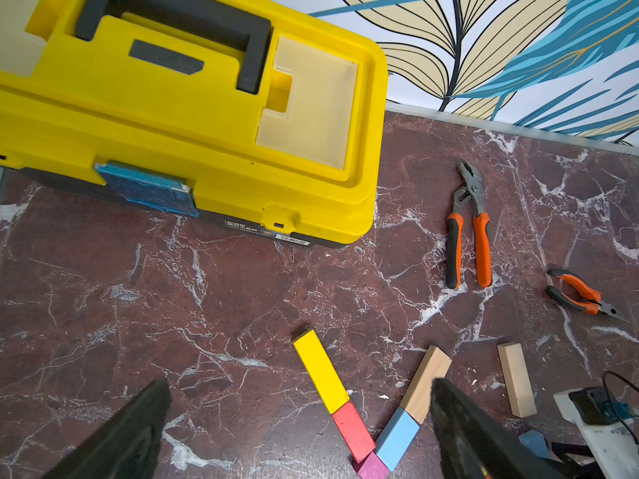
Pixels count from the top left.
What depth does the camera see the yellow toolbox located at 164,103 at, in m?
The camera is 0.175 meters from the yellow toolbox located at 164,103.
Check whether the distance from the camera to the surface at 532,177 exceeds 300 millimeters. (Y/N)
Y
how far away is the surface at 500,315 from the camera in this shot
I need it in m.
Close to 0.442 meters.
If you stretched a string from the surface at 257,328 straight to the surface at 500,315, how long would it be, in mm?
I'd say 374 millimeters.
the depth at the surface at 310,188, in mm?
About 193 millimeters.
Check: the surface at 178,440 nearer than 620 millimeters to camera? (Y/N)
Y
